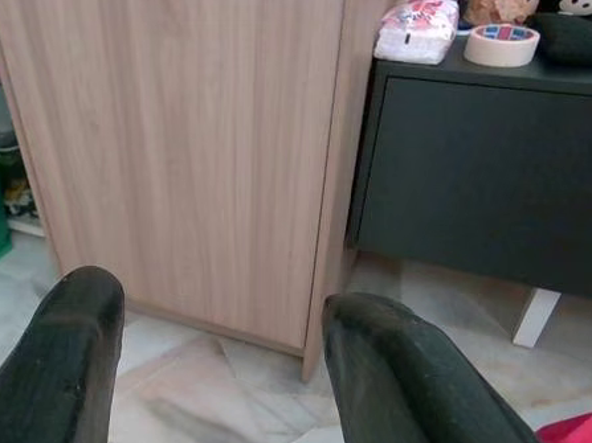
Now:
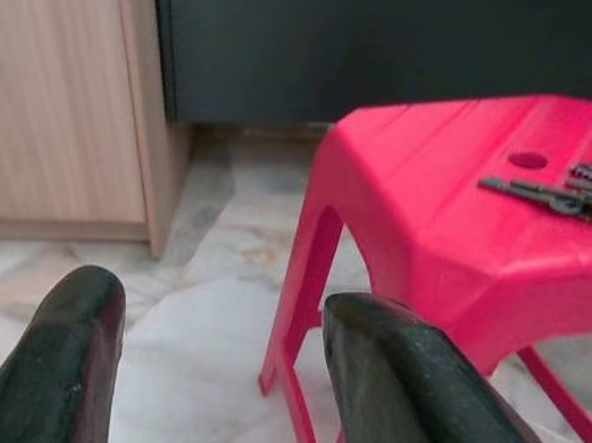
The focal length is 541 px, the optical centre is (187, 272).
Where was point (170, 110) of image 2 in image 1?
[350, 236]
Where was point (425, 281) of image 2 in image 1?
out of view
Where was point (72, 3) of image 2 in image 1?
[276, 152]
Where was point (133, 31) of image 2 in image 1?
[333, 186]
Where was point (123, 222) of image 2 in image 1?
[280, 342]
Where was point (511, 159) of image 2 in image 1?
out of view
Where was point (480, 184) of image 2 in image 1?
out of view
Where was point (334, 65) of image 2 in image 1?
[551, 232]
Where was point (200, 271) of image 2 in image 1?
hidden
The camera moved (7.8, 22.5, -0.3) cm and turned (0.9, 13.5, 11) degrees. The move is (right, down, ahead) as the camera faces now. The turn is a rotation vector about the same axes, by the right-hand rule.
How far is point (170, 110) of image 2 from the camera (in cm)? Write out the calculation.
Same point in image 1: (350, 236)
Lens distortion: small
Without the rotation = (350, 236) rotated by (-0.9, -13.5, -11) degrees = (210, 228)
Shift in y = 228 − 110 = 118 px
Pixels from centre = 228 − 272 = -44 px
Depth = (focal length × move down − pixels from centre × move ahead) / shift = (541 × 22.5 − (-44) × (-0.3)) / 118 = (12172.5 − 13.2) / 118 = 12159.3 / 118 = 103.0 cm
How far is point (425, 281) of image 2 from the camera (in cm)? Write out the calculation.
Same point in image 1: out of view, so can't triangulate
Depth ≈ 34.1 cm
